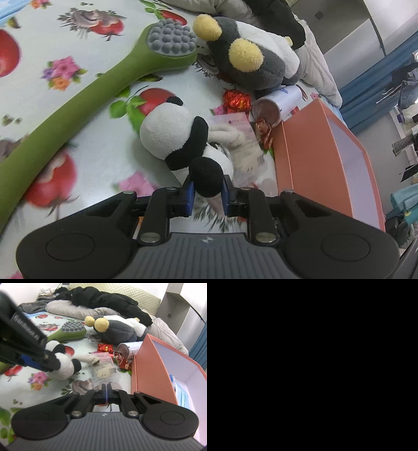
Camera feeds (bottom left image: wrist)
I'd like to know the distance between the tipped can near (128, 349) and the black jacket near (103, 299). About 44.0 centimeters.
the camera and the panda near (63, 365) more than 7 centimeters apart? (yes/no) Yes.
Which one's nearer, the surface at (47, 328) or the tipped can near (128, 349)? The tipped can near (128, 349).
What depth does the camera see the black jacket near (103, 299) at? About 52.8 centimeters.
